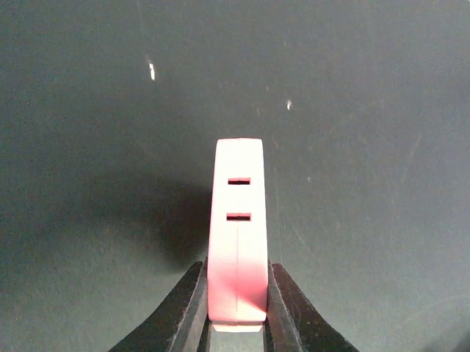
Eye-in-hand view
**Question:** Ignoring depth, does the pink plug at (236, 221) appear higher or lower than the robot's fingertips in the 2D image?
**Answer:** The pink plug at (236, 221) is higher in the 2D image.

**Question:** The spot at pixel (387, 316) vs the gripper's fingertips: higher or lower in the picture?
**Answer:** The spot at pixel (387, 316) is lower in the picture.

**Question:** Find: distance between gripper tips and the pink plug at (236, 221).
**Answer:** Close to 2.3 cm.

